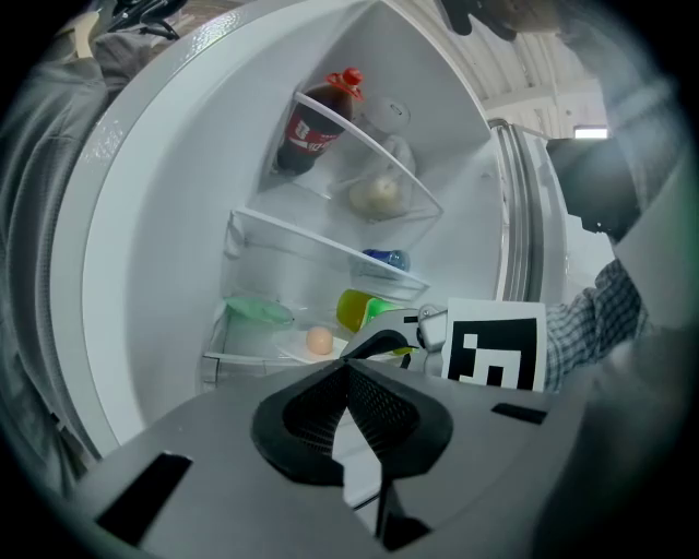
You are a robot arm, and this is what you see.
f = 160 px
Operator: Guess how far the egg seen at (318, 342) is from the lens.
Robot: 231 millimeters
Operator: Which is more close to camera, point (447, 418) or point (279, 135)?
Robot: Point (447, 418)
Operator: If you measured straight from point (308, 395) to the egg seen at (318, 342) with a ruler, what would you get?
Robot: 172 millimeters
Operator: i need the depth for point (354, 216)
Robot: 566 millimeters
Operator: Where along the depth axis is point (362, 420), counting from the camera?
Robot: 82 millimeters
